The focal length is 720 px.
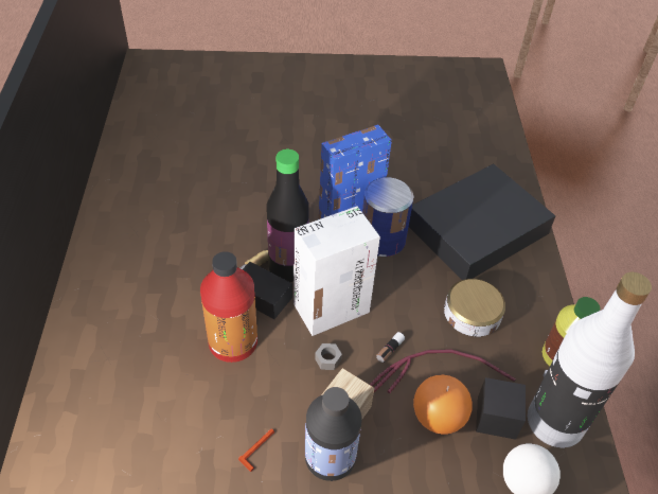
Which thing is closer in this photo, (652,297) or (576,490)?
(576,490)

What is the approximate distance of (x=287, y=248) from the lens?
41.02 inches

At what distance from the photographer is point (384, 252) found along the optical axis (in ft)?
3.71

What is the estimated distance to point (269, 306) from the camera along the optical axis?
1.04 m

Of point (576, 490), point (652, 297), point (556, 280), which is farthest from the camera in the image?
point (652, 297)

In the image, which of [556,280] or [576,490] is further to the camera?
[556,280]

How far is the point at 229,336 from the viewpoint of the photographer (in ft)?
3.15

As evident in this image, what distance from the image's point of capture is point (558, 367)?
856 millimetres

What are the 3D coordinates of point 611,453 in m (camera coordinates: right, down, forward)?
(0.367, 0.267, 0.944)

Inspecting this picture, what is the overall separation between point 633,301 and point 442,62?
0.87 meters

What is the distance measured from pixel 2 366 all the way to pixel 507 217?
756 mm

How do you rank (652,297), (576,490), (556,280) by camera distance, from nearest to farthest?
(576,490) → (556,280) → (652,297)

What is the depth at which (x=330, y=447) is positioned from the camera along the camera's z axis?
834 mm

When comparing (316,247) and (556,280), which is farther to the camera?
(556,280)

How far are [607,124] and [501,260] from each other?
4.658 feet

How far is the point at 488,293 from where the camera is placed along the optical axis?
3.478 feet

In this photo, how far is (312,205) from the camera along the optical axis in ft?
3.97

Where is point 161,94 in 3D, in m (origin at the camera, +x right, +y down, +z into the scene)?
(-0.323, -0.293, 1.383)

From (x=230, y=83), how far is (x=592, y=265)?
3.666ft

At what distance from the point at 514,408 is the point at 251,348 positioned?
0.36 m

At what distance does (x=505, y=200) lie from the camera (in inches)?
46.06

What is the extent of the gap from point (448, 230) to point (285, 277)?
0.865 feet

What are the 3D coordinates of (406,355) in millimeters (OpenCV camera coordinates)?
(109, 154, 1027)
